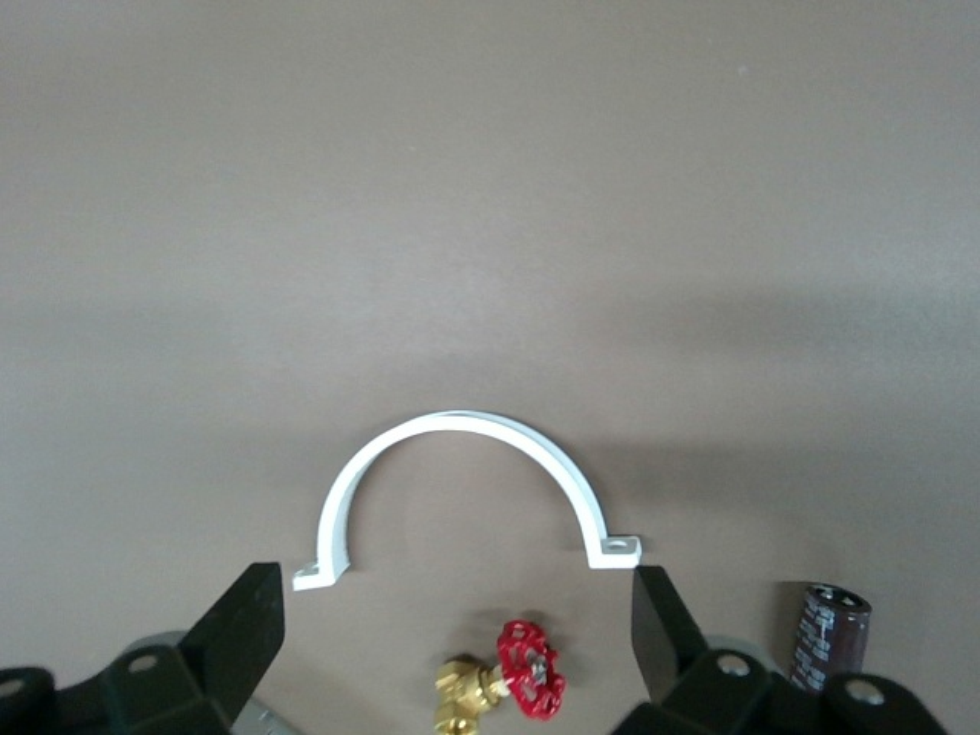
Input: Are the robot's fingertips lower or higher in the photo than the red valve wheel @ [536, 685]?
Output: The robot's fingertips are higher in the photo.
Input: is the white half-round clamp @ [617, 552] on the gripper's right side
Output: yep
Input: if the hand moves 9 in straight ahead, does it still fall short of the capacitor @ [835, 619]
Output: nope
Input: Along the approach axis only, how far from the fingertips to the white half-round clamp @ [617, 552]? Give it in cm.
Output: Approximately 14.6 cm.
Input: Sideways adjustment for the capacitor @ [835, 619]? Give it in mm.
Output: Maybe 179 mm to the right.
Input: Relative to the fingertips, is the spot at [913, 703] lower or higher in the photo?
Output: The spot at [913, 703] is lower in the photo.
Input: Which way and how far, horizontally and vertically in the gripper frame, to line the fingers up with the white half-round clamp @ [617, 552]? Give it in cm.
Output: It's 7.5 cm to the right and 4.5 cm down in the gripper's frame.
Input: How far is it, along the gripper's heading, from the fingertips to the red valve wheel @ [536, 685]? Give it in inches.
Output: Something like 5.3 in.
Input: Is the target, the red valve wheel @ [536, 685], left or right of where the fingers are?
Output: I'd say right.
